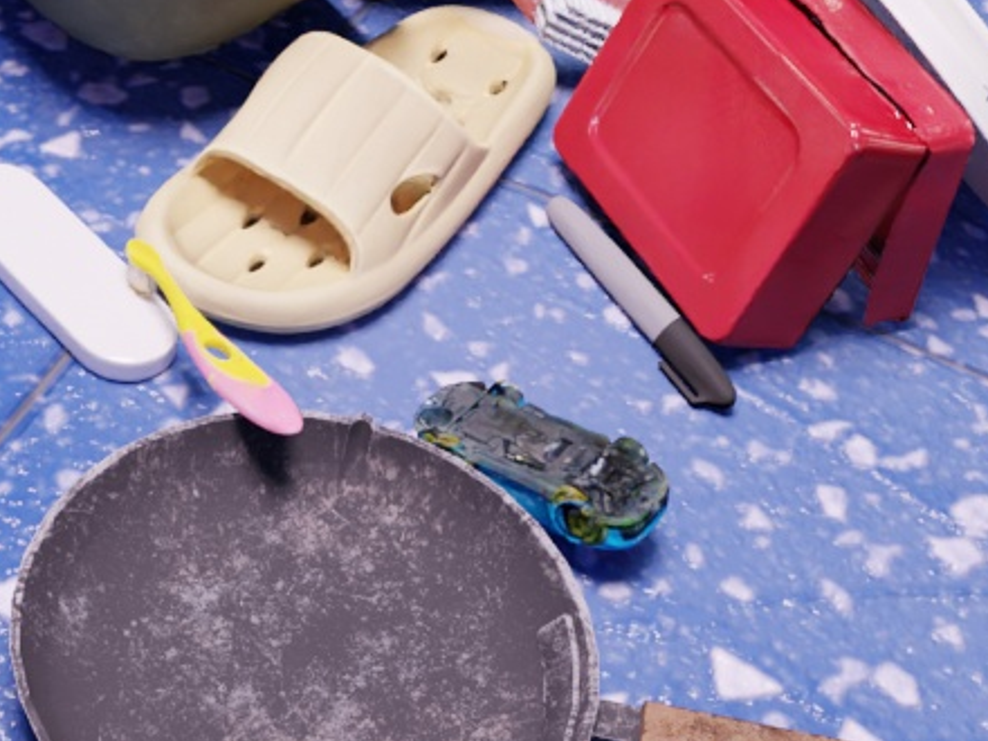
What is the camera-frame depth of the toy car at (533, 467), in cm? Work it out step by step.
Opposite edges: (417, 411), (660, 516)
True size parallel to the image plane ≈ 10.3 cm
Size in the image = √((660 − 417)² + (516 − 411)²) = 265 px
Focal length ≈ 2060 px
Distance from the camera = focal length × true size ÷ size in the image = 2060 × 10.3 ÷ 265 = 80.1 cm
